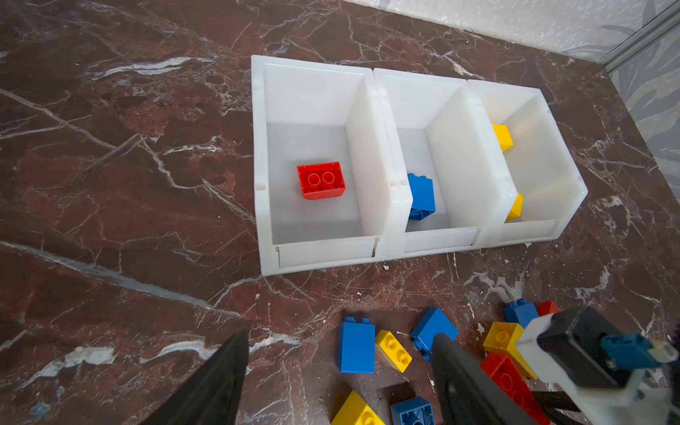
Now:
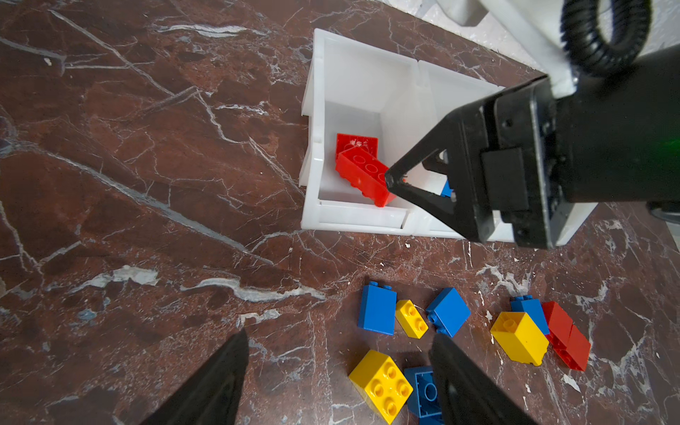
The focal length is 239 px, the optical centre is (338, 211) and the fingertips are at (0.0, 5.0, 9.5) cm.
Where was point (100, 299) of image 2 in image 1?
[52, 390]
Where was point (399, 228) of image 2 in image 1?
[370, 256]
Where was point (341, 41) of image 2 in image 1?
[283, 64]
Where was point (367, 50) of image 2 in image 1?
[311, 71]
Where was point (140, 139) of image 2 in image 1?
[83, 204]
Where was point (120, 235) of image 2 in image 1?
[70, 315]
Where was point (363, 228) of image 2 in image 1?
[331, 263]
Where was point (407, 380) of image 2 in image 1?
[391, 422]
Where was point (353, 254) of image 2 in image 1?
[327, 288]
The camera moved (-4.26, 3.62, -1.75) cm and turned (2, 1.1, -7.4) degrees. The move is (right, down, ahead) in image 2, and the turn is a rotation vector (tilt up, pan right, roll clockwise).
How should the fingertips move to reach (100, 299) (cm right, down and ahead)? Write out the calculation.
Match in image 1: (52, 390)
Lens distortion: small
Corrected for the turn = (52, 390) rotated by (-2, -1.1, 7.4) degrees = (11, 367)
Shift in x = 11 − 100 = -89 px
Pixels from centre = 11 − 338 = -327 px
Depth = (focal length × move right − pixels from centre × move ahead) ÷ shift = (239 × (-4.26) − (-327) × (-1.75)) ÷ (-89) = (-1018.14 − 572.25) ÷ (-89) = -1590.39 ÷ (-89) = 17.9 cm
Right of the camera ≈ -17.9 cm
Down from the camera ≈ 6.2 cm
Offset = (right, down, depth) − fingertips = (-17.9, 6.2, 17.9) − (0.0, 5.0, 9.5) = (-17.9, 1.2, 8.4) cm
Is that point where the fingertips would close? no
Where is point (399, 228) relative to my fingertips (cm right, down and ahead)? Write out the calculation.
Match in image 1: (370, 256)
Lens distortion: small
Corrected for the turn = (370, 256) rotated by (-2, -1.1, 7.4) degrees = (359, 268)
Shift in x = 359 − 399 = -40 px
Pixels from centre = 359 − 338 = 21 px
Depth = (focal length × move right − pixels from centre × move ahead) ÷ shift = (239 × (-4.26) − 21 × (-1.75)) ÷ (-40) = (-1018.14 − (-36.75)) ÷ (-40) = -981.39 ÷ (-40) = 24.5 cm
Right of the camera ≈ 6.3 cm
Down from the camera ≈ 1.6 cm
Offset = (right, down, depth) − fingertips = (6.3, 1.6, 24.5) − (0.0, 5.0, 9.5) = (6.3, -3.4, 15.0) cm
Is that point where the fingertips would close? no
